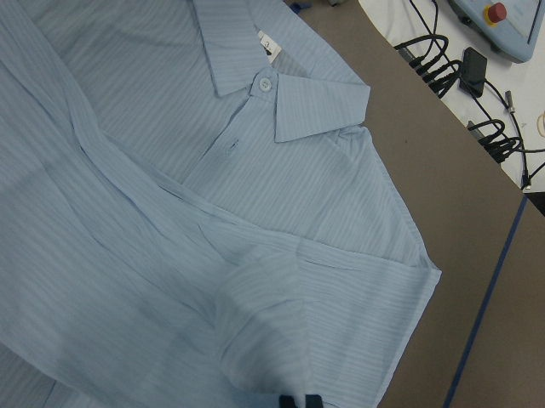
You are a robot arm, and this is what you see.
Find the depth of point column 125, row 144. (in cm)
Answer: 30.1 cm
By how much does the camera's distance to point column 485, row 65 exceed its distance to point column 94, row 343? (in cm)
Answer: 38.8 cm
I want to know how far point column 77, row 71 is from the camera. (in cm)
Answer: 28.8 cm
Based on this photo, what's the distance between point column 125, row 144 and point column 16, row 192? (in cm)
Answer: 8.0 cm
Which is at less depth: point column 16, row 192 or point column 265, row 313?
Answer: point column 265, row 313
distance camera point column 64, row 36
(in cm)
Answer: 28.5 cm
